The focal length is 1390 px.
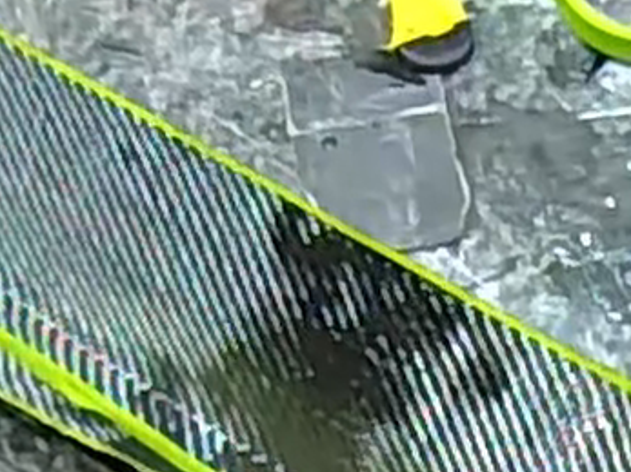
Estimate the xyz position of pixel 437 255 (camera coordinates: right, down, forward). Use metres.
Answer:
(0.056, 0.009, 0.633)

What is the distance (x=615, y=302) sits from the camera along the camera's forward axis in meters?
0.617

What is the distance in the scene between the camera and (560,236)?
63.3cm

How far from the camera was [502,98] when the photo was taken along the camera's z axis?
66.8 cm

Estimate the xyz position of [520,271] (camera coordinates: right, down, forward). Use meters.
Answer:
(0.094, 0.016, 0.628)

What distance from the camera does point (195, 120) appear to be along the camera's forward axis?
2.232 ft

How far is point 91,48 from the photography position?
701mm

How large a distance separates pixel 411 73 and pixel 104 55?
14.9 centimetres

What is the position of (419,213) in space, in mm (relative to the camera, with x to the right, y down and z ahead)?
(48, -10, 641)

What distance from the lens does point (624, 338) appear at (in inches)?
23.95

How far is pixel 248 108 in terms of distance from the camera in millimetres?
679

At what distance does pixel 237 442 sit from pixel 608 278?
0.182 m

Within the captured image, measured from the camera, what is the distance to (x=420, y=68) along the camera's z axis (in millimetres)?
675

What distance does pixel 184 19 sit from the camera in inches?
27.90
